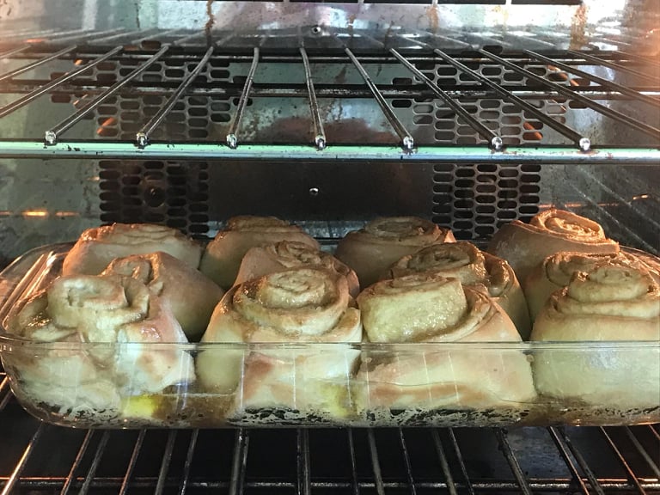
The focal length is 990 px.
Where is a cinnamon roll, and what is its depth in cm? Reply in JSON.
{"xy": [98, 344], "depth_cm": 47.3}
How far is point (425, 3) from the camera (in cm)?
58.1
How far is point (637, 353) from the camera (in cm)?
48.4
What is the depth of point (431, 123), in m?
0.604
